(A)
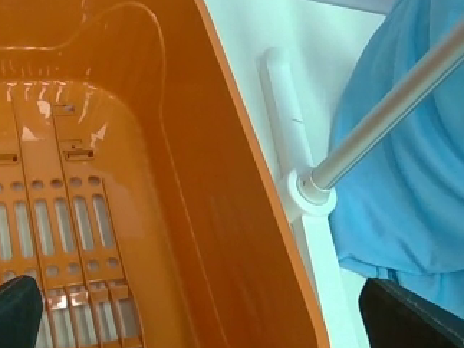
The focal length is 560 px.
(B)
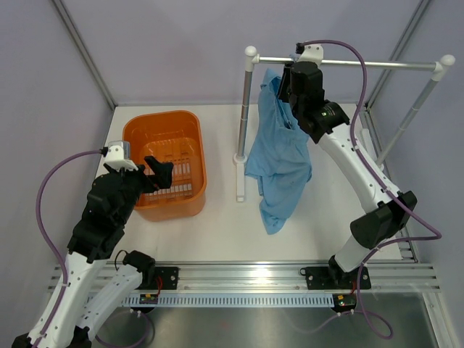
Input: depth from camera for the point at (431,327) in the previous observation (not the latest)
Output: about 4.2in
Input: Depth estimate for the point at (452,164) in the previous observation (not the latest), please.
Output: about 19.4in
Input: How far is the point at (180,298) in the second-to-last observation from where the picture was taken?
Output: about 17.6in
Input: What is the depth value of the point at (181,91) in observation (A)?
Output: about 17.5in
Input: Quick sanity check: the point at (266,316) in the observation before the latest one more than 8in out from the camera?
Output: yes
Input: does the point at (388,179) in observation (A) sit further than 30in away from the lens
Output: no
